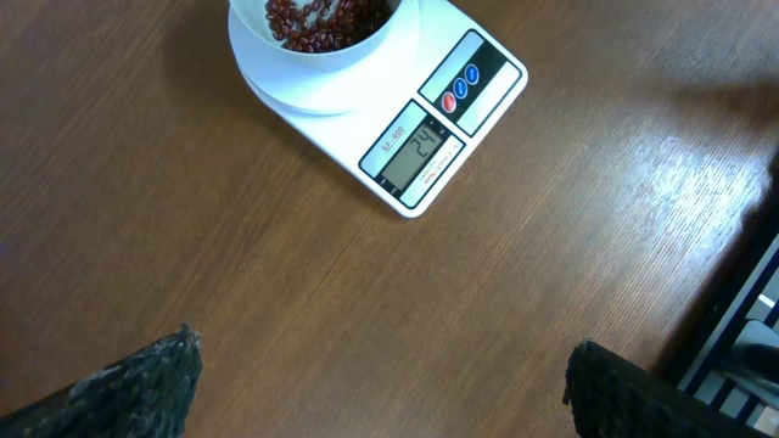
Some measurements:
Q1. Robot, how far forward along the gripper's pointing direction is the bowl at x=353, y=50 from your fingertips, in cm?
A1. 19.5 cm.

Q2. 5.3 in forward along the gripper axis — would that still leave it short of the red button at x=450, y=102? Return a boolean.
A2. True

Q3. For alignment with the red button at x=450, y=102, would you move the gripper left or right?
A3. Right.

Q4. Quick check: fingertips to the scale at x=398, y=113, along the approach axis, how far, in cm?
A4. 23.8 cm.

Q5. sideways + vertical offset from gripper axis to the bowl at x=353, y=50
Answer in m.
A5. 0.023 m left, 0.059 m up.

